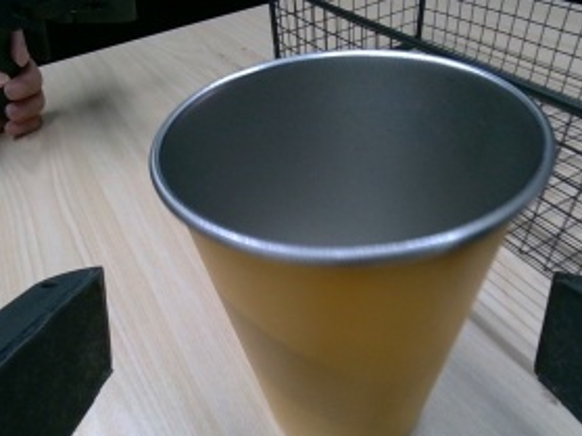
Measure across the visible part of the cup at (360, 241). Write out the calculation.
Actual span ≈ 7.8 cm
Endpoints: (159, 134), (472, 301)
Apparent span = √((472 - 159)² + (301 - 134)²) = 355 px
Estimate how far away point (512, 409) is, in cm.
16.3
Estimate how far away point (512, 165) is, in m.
0.103
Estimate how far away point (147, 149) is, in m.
0.325
